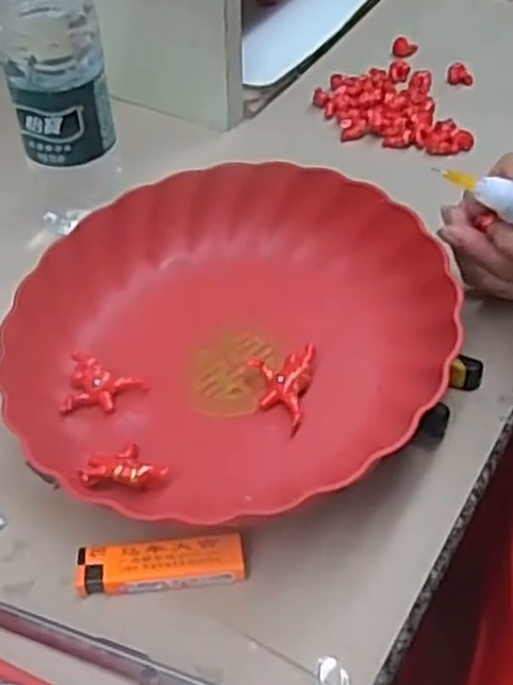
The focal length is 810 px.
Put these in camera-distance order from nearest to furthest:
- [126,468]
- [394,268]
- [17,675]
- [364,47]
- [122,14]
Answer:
[17,675] → [126,468] → [394,268] → [122,14] → [364,47]

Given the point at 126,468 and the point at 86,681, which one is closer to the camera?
the point at 86,681

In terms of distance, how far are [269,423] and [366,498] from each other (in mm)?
65

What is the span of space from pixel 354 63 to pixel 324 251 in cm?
30.4

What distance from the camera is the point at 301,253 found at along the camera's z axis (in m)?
0.513

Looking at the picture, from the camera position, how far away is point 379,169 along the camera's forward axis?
0.654 metres

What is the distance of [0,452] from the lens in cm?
43.5

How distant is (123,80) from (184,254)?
231mm

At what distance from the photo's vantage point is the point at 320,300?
0.490m

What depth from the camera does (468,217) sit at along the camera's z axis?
473 millimetres

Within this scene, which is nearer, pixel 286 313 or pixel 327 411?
pixel 327 411

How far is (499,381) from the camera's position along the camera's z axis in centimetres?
47.4

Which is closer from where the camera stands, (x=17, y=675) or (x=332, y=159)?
(x=17, y=675)

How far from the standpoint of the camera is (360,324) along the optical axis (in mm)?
469

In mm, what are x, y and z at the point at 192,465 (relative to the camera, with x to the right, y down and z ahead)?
(-35, 66, 431)

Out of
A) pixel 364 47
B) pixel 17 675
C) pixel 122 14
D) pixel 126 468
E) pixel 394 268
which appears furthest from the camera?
pixel 364 47

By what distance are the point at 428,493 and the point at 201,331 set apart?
165 millimetres

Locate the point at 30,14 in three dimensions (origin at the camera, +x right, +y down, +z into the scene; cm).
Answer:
(-13.8, -20.0, 48.7)

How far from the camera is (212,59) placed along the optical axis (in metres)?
0.631

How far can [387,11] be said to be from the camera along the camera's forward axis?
0.806 metres

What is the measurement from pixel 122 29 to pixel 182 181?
8.48 inches

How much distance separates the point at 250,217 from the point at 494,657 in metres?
0.430

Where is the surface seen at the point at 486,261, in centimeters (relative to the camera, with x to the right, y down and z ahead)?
(13.0, -4.6, 46.0)
